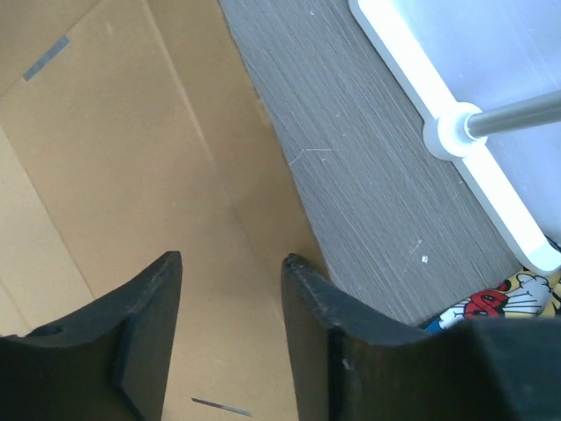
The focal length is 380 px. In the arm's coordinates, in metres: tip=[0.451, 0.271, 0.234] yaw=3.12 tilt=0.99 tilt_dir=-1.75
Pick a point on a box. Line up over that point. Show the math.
Box: at (76, 154)
Spot straight below the gripper: (181, 255)
Offset right in the picture ≈ -0.077 m
Offset up in the picture ≈ 0.067 m
Picture right, in the arm's axes = (cos(yaw), sin(yaw)) = (cos(3.12), sin(3.12)) = (-1.000, 0.022)
Picture up, in the arm's axes = (-sin(yaw), cos(yaw)) = (-0.022, -1.000)
Move = offset right × picture right + offset up × picture up = -0.077 × (-1.000, 0.022) + 0.067 × (-0.022, -1.000) = (0.076, -0.069) m
New position = tip + move = (0.451, 0.271) + (0.076, -0.069) = (0.527, 0.202) m
Distance to move = √(0.076² + (-0.069)²) = 0.103 m
Lined up to begin with (within 0.02 m)? 0.103 ≥ 0.02, so no
